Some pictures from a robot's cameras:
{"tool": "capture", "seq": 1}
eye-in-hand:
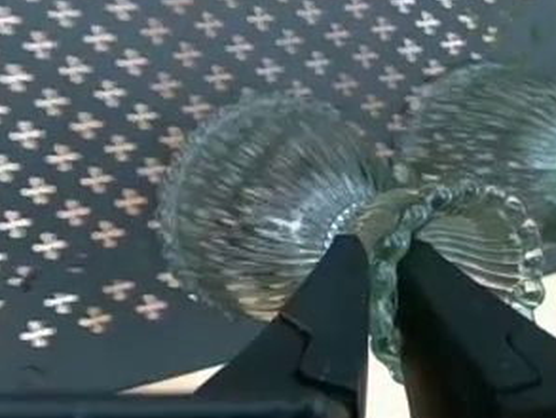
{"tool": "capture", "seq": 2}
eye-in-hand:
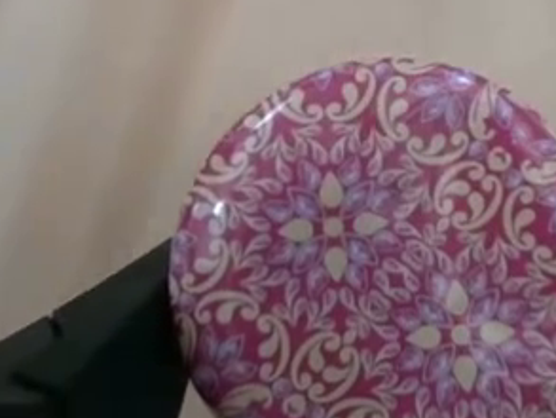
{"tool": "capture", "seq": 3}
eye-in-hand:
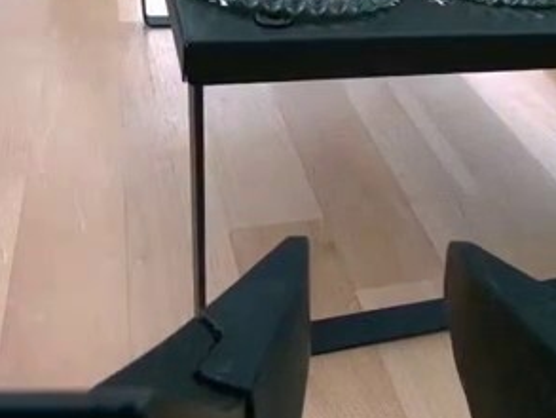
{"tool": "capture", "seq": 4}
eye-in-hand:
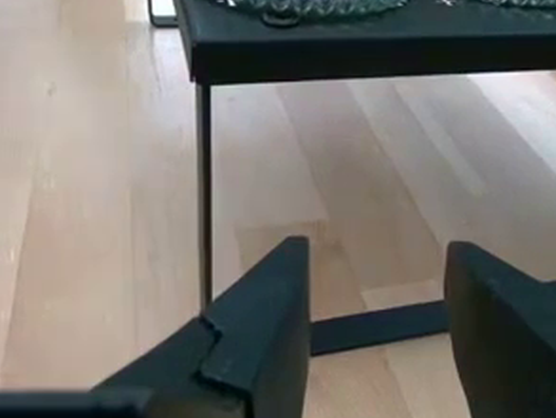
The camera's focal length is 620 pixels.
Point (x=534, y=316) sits 0.074 metres from the camera.
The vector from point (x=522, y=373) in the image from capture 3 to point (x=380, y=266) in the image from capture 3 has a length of 0.209 metres.
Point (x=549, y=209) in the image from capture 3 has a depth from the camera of 0.320 metres.
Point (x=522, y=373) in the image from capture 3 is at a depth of 0.074 metres.
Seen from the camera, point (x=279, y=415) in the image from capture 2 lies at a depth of 0.078 metres.
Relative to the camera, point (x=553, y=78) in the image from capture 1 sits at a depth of 0.210 metres.
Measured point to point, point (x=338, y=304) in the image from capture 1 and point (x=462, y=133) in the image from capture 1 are 0.121 metres apart.
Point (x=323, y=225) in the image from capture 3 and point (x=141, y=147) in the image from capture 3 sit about 0.112 metres from each other.
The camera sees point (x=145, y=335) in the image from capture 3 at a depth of 0.246 metres.
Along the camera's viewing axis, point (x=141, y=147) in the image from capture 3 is 0.341 metres out.
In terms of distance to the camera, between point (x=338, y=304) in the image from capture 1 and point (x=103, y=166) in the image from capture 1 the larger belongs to point (x=103, y=166) in the image from capture 1.
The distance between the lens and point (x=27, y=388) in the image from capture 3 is 0.227 metres.
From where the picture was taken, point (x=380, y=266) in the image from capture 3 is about 0.282 metres away.
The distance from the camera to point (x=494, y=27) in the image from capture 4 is 0.162 metres.
